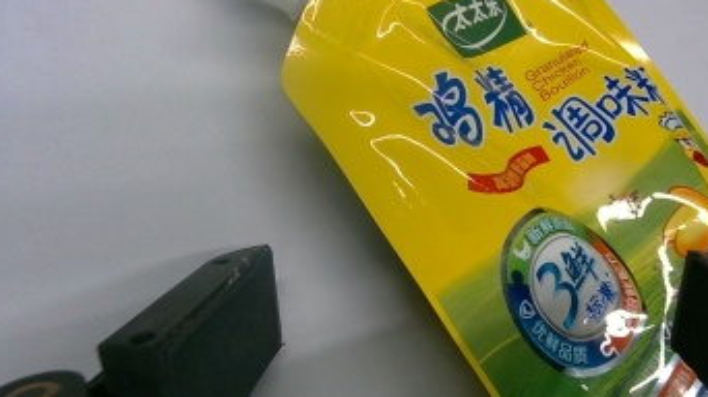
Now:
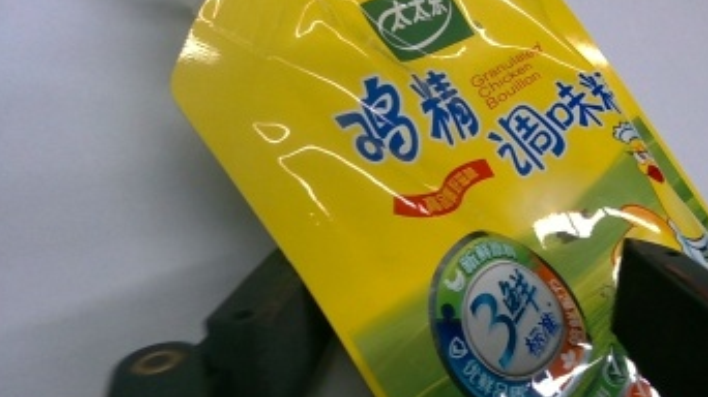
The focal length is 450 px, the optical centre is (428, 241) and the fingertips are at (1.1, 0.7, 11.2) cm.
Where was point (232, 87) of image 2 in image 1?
[327, 77]
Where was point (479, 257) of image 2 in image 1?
[543, 230]
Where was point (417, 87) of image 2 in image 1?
[480, 81]
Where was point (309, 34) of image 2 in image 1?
[389, 34]
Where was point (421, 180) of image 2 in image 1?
[488, 163]
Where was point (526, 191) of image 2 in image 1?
[580, 174]
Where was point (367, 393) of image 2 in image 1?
[450, 345]
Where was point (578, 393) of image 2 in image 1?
[635, 356]
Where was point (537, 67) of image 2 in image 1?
[585, 62]
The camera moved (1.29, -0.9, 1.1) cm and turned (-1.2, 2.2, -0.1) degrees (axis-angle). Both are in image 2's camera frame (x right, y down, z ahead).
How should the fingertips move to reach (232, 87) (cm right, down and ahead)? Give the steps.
Same point in image 1: (327, 77)
Lens distortion: small
With the camera's turn undone = (327, 77) rotated by (1.2, -2.2, 0.1) degrees = (308, 64)
Shift in x = 308 - 232 = 76 px
Pixels from centre = 308 - 428 = -120 px
Depth = (focal length * move right - pixels from centre * move ahead) / shift = (450 * 1.29 - (-120) * 1.1) / 76 = (580.5 - (-132)) / 76 = 712.5 / 76 = 9.4 cm
Right of the camera = (x - centre x) * depth / focal length = (232 - 428) * 9.4 / 450 = -4.1 cm
Down from the camera = (y - centre y) * depth / focal length = (87 - 241) * 9.4 / 450 = -3.2 cm
From the fingertips = (right, down, depth) - fingertips = (-4.1, -3.2, 9.4) - (1.1, 0.7, 11.2) = (-5.2, -3.9, -1.8) cm
Between the fingers? no
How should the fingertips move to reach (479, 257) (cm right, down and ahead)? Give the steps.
Same point in image 1: (543, 230)
Lens distortion: small
With the camera's turn undone = (543, 230) rotated by (1.2, -2.2, 0.1) degrees = (525, 221)
Shift in x = 525 - 479 = 46 px
Pixels from centre = 525 - 428 = 97 px
Depth = (focal length * move right - pixels from centre * move ahead) / shift = (450 * 1.29 - 97 * 1.1) / 46 = (580.5 - 106.7) / 46 = 473.8 / 46 = 10.3 cm
Right of the camera = (x - centre x) * depth / focal length = (479 - 428) * 10.3 / 450 = 1.2 cm
Down from the camera = (y - centre y) * depth / focal length = (257 - 241) * 10.3 / 450 = 0.4 cm
From the fingertips = (right, down, depth) - fingertips = (1.2, 0.4, 10.3) - (1.1, 0.7, 11.2) = (0.1, -0.3, -0.9) cm
Between the fingers? yes
